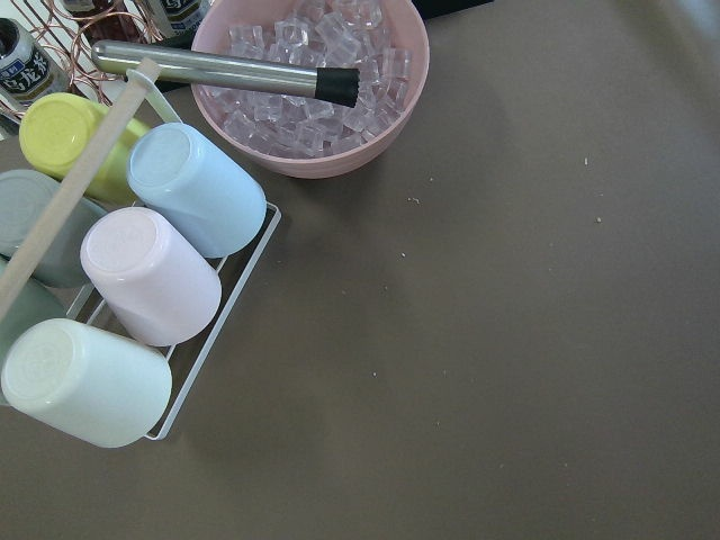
Prompt: How far back from the lens is the surface at (532, 441)? Tell me briefly.
Response: 42.7 cm or so.

Prompt: Give me the direct distance from the surface at (334, 259) to the surface at (47, 223). Tell me briefly.
Response: Looks like 23.6 cm.

Prompt: Is the surface at (558, 169) further back in the scene than the surface at (47, 223)? True or false?
Response: true

Prompt: The surface at (23, 102) is how far from the camera? Tell me briefly.
Response: 50.6 cm, roughly.

Prompt: Next, the distance between the surface at (289, 349) and the surface at (532, 441). Answer in a sentence.
Response: It comes to 21.7 cm.

